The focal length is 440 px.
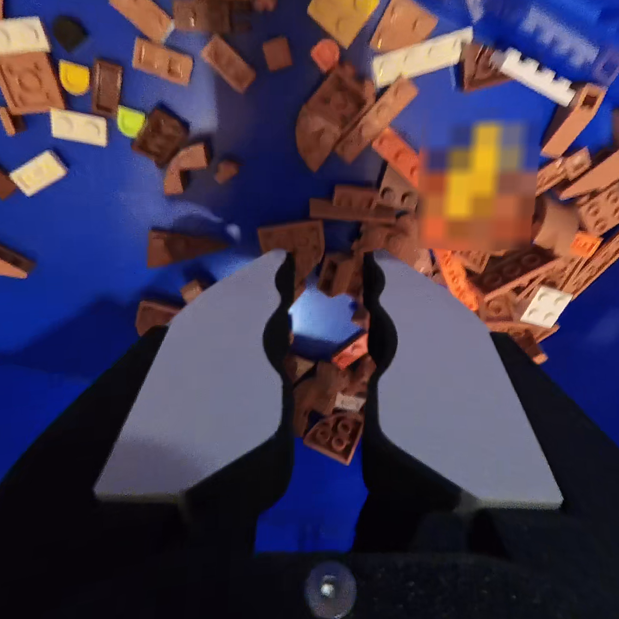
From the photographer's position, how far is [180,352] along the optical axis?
0.090m

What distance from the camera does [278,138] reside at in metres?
0.148

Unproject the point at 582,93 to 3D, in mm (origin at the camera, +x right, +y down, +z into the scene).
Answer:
(89, -71, 134)

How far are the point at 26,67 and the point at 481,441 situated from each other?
157 millimetres

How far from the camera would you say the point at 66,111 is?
13.8 cm

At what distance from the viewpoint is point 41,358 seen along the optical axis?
19.3 centimetres

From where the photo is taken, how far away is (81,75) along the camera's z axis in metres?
0.133

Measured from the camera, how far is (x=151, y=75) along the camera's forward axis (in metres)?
0.136

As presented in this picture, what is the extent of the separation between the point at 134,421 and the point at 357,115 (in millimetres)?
112

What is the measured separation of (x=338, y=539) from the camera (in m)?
0.190

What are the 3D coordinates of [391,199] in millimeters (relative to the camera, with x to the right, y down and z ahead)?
(31, -41, 158)

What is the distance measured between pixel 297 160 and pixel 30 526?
12.5cm

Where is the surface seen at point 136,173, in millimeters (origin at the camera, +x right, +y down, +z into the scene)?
(-59, -48, 152)

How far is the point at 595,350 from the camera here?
17.5cm

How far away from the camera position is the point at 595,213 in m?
0.161
